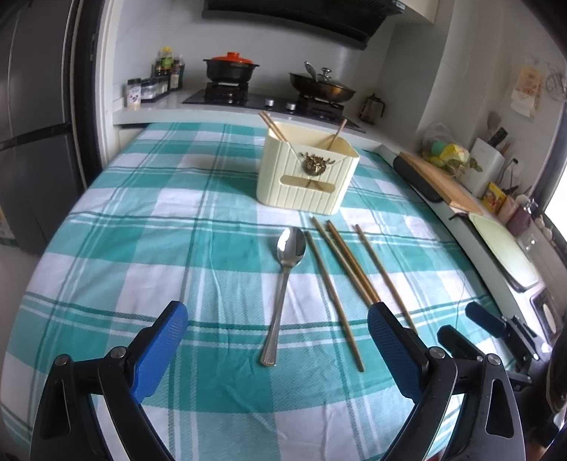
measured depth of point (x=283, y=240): 13.0 inches.
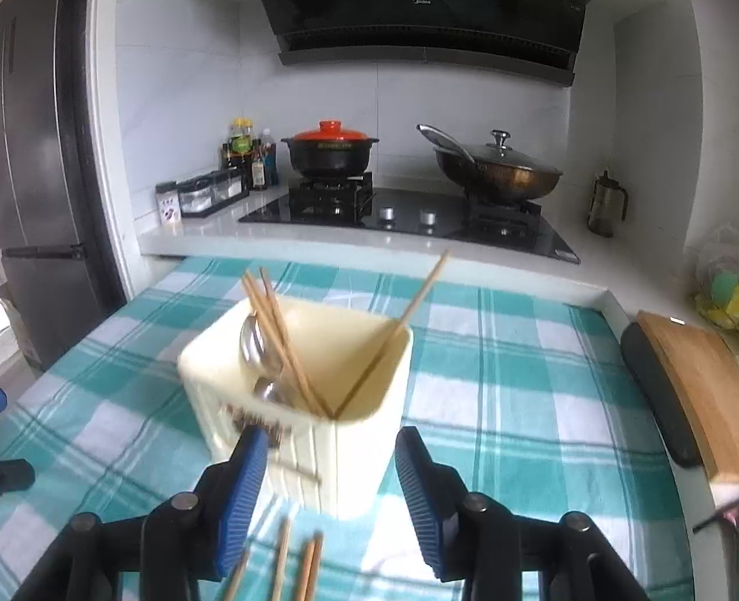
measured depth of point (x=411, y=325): 20.4 inches.
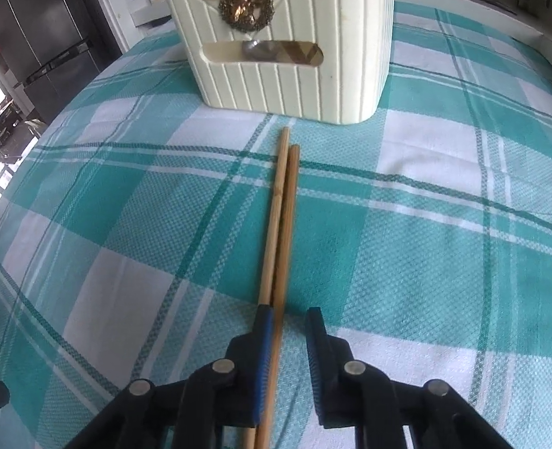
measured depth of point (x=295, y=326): 5.0 inches.
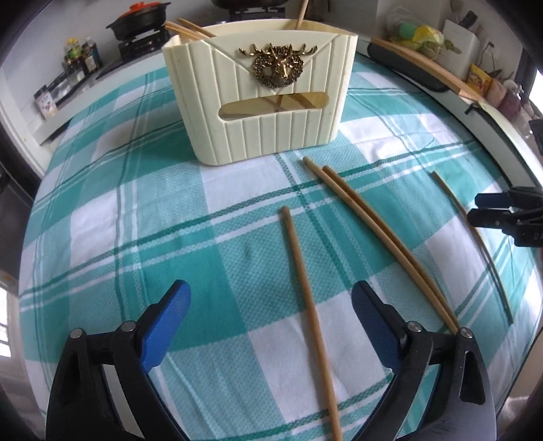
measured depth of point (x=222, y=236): 6.4 inches.
